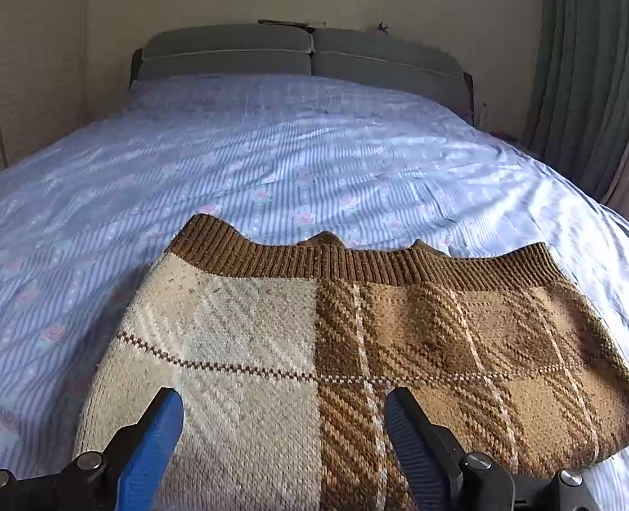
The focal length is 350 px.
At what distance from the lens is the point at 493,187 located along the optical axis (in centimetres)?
59.7

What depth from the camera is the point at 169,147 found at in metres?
0.585

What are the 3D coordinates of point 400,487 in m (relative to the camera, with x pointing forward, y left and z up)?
(0.134, -0.044, -0.107)

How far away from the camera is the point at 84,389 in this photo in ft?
0.577

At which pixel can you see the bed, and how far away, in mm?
(288,167), 507 mm

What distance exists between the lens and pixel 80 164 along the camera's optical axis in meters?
0.524

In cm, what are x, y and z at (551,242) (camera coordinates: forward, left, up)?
(43.9, -36.1, 3.3)

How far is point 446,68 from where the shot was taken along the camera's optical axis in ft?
5.599

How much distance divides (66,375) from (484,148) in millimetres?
1212

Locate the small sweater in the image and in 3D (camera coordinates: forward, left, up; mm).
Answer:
(342, 370), at (196, -17, -67)

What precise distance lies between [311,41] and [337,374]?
1.888 metres

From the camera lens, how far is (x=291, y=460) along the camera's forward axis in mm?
140

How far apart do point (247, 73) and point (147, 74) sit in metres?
0.539

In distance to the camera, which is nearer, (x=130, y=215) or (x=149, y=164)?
(x=130, y=215)

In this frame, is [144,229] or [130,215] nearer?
[144,229]

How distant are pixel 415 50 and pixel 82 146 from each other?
176.5 cm

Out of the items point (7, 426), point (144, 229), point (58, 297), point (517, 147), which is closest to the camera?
point (7, 426)

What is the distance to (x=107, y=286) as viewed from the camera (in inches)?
10.03

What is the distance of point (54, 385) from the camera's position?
17.2 centimetres
